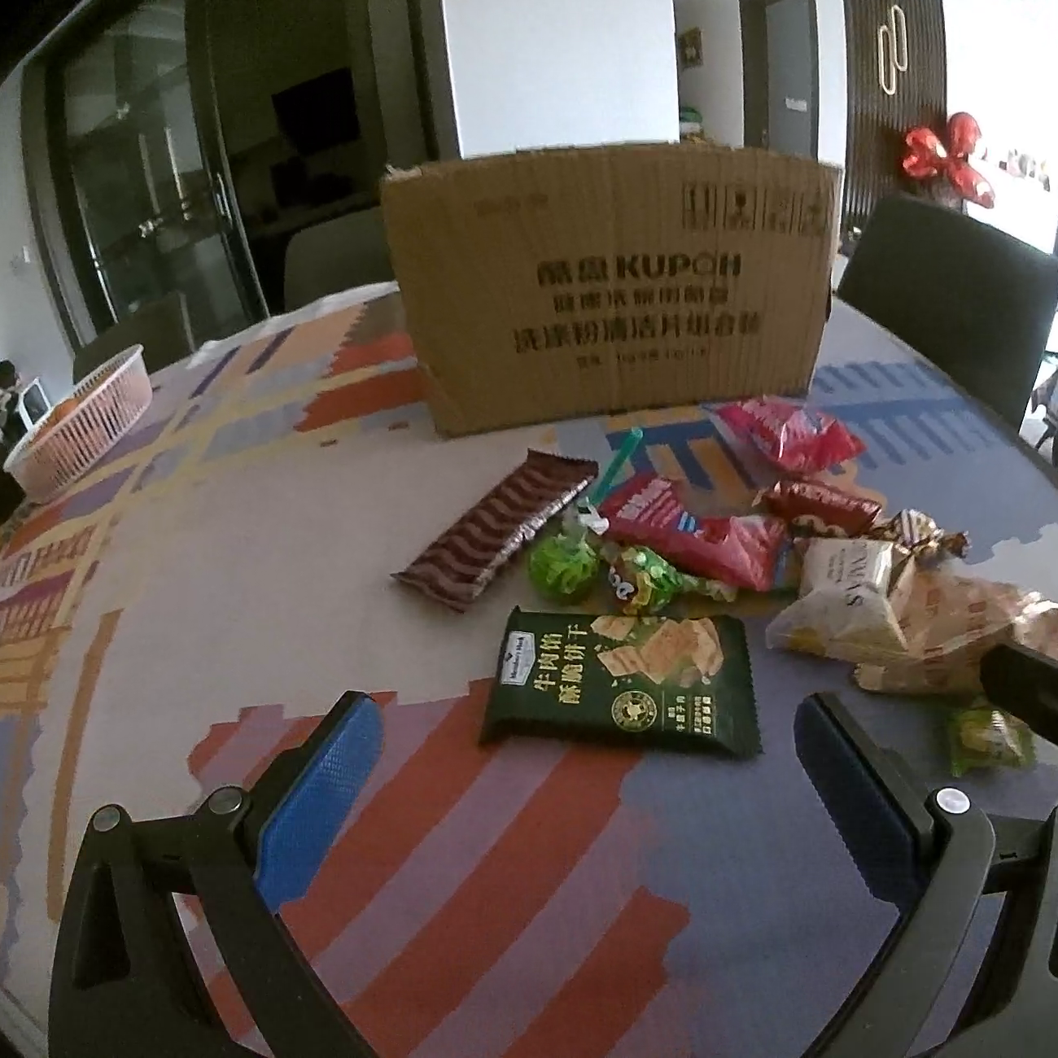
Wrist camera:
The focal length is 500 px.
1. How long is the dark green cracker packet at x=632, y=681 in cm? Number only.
8.5
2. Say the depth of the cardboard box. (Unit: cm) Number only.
21.5
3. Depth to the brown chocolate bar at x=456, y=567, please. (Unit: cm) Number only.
19.3
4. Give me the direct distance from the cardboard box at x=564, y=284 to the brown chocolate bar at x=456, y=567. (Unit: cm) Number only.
14.2
